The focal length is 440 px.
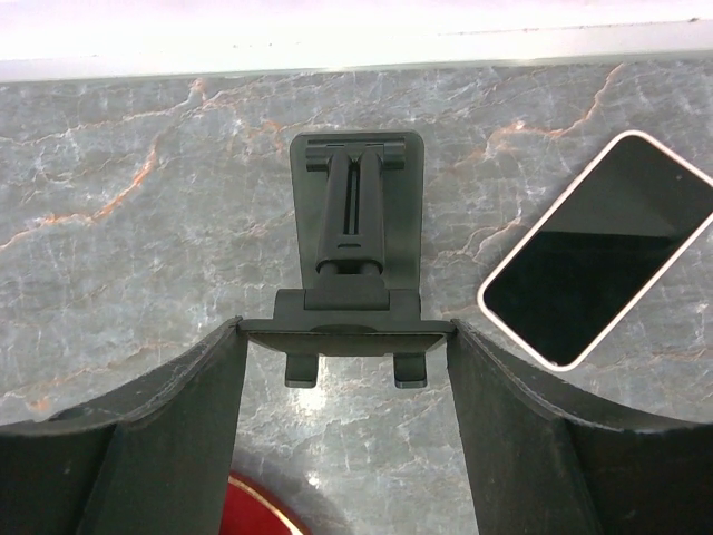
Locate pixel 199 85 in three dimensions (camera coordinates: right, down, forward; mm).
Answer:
(-122, -144, 341)

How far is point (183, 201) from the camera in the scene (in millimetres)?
336

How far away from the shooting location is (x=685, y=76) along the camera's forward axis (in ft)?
0.919

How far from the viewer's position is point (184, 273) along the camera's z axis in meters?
0.331

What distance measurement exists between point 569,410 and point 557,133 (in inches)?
10.45

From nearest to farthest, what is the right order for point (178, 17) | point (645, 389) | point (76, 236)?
point (645, 389), point (178, 17), point (76, 236)

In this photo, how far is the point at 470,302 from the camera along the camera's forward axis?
29.2cm

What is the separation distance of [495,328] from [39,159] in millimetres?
389

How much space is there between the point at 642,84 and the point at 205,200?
1.035ft

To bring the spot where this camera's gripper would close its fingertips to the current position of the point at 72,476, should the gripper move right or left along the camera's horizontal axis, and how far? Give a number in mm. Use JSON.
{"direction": "left", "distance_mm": 34}

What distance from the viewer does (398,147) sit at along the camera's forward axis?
216 mm

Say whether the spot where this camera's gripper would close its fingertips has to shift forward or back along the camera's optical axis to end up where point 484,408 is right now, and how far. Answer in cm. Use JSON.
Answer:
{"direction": "back", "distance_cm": 4.4}

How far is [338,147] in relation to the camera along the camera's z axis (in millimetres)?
213

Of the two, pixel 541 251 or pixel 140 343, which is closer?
pixel 541 251

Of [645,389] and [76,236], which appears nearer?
[645,389]

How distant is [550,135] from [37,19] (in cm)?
39.7

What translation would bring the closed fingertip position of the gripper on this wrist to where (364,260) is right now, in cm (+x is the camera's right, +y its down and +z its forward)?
(0.6, -2.4, 1.0)

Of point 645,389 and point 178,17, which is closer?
point 645,389

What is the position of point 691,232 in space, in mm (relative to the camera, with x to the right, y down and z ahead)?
(206, -22, 264)

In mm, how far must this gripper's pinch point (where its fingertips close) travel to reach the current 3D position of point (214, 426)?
56

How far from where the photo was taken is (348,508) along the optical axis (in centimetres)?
29.5

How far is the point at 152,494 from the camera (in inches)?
2.92

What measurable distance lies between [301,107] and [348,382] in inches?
8.03

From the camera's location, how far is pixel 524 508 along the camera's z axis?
3.21 inches

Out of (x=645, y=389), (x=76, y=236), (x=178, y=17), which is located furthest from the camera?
(x=76, y=236)

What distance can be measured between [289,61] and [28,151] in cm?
23.5

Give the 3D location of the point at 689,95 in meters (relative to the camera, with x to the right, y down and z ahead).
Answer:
(0.216, -0.112, 0.279)
